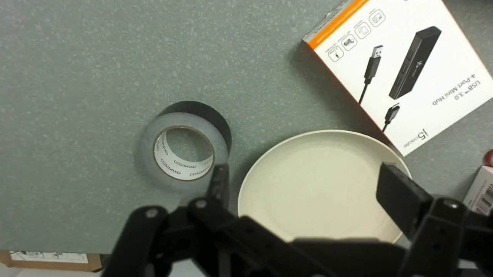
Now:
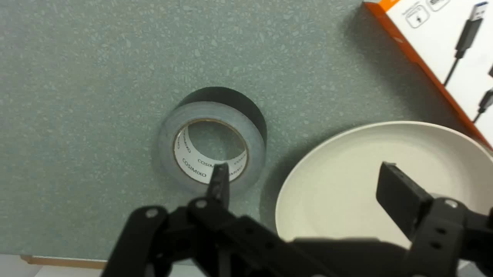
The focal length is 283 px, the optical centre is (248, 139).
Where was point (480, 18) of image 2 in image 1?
[379, 56]
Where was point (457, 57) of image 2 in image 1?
[366, 83]
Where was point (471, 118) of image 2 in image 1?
[381, 128]
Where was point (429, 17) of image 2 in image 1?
[344, 54]
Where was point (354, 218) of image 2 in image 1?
[305, 210]
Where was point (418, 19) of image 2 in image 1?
[336, 55]
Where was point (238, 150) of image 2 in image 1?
[208, 153]
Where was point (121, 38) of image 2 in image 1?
[112, 60]
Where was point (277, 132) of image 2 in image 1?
[240, 138]
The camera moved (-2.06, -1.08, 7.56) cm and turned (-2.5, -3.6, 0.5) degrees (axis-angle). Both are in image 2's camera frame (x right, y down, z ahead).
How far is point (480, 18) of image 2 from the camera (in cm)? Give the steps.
Match in image 1: (379, 56)
Lens distortion: small
Without the rotation = (379, 56) rotated by (2.5, 3.6, -0.5) degrees = (403, 38)
Parallax in x = 403 - 480 = -77 px
Pixels from centre = 403 - 248 = 155 px
Depth = (focal length * move right - pixels from centre * move ahead) / parallax = (283 * (-2.06) - 155 * 7.56) / (-77) = (-582.98 - 1171.8) / (-77) = -1754.78 / (-77) = 22.8 cm
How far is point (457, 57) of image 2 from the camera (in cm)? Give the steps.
Match in image 1: (366, 83)
Lens distortion: small
Without the rotation = (366, 83) rotated by (2.5, 3.6, -0.5) degrees = (388, 67)
Parallax in x = 388 - 457 = -69 px
Pixels from centre = 388 - 248 = 140 px
Depth = (focal length * move right - pixels from centre * move ahead) / parallax = (283 * (-2.06) - 140 * 7.56) / (-69) = (-582.98 - 1058.4) / (-69) = -1641.38 / (-69) = 23.8 cm
